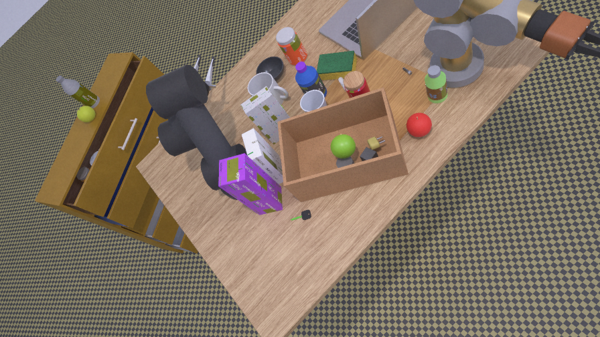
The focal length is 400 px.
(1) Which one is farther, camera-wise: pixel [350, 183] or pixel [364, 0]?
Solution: Pixel [364, 0]
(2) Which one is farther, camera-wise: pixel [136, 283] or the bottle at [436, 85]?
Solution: Pixel [136, 283]
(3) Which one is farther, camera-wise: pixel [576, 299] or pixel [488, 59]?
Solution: Pixel [576, 299]
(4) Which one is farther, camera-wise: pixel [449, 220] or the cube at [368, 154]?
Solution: Pixel [449, 220]
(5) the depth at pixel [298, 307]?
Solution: About 100.6cm
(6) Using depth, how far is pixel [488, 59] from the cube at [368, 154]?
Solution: About 41.9cm
